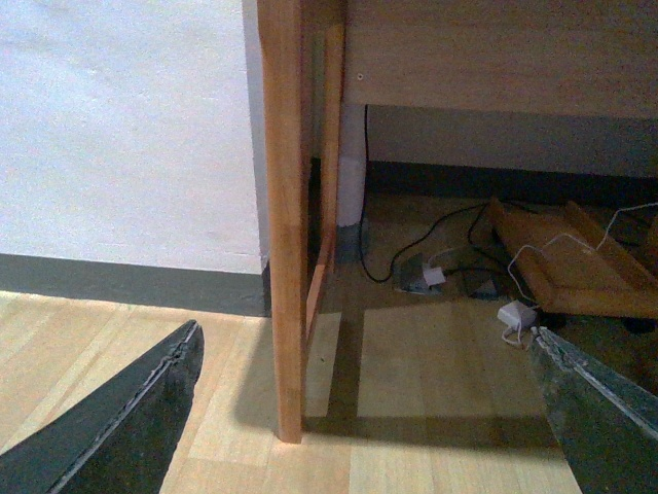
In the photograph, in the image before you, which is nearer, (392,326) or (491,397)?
(491,397)

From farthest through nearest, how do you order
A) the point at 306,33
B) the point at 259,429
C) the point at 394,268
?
the point at 394,268
the point at 259,429
the point at 306,33

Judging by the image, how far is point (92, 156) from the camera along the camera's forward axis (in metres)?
0.71

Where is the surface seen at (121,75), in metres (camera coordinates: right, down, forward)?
(-0.320, -0.274, 0.631)

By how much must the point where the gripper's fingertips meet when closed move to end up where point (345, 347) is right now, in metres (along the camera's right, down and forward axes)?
(0.025, 0.161, 0.690)

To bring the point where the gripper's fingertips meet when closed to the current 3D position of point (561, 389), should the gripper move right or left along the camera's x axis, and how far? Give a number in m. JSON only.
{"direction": "right", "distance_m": 0.042}

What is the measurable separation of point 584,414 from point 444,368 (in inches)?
28.03

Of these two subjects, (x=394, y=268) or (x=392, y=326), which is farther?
(x=394, y=268)

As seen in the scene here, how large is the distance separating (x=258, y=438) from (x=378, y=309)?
0.38m

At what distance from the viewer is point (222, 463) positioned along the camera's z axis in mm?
593

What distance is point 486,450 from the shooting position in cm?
61.4

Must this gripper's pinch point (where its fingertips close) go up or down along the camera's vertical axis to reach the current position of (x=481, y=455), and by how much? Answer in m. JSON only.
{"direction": "down", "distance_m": 0.281}

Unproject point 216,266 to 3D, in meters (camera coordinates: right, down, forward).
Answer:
(-0.224, 0.026, 0.820)

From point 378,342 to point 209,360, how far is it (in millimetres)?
323

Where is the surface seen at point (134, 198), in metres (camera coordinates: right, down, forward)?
(-0.355, -0.100, 0.746)

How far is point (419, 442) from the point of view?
62.5 cm

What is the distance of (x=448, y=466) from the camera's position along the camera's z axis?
0.59 meters

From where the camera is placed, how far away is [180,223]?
0.77 meters

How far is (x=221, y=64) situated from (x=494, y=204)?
858mm

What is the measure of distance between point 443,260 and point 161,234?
66.8 centimetres

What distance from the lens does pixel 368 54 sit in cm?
69.9

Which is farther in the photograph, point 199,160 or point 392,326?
point 392,326

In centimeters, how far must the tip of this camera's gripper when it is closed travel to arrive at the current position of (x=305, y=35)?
32.6

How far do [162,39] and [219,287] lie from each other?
457 millimetres

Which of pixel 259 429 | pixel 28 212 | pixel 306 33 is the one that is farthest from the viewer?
pixel 28 212

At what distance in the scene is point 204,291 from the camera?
85.4 cm

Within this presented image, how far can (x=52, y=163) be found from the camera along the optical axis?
2.369ft
